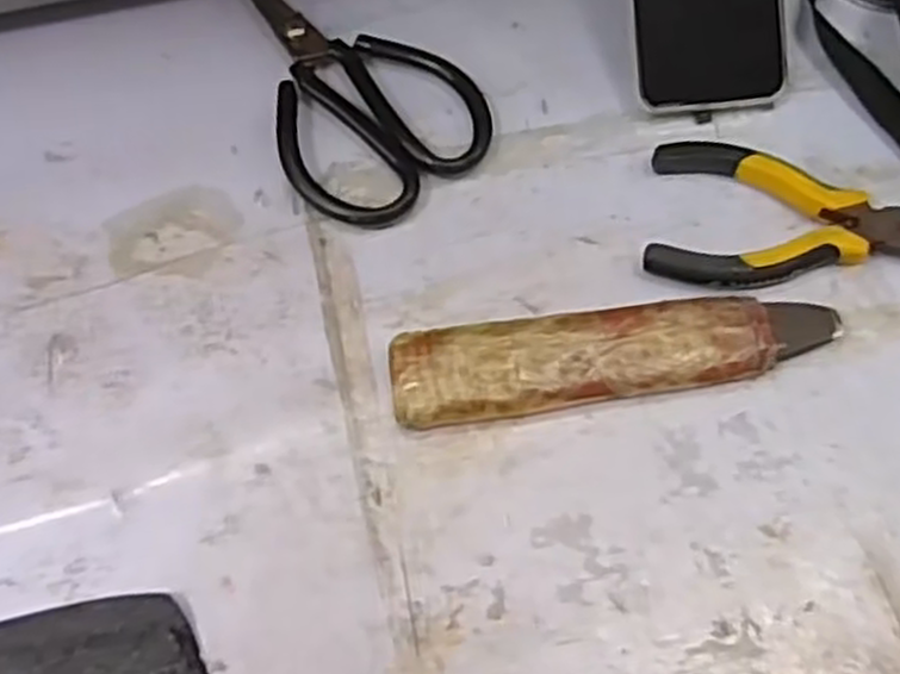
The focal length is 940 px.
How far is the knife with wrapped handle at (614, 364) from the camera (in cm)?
39.9
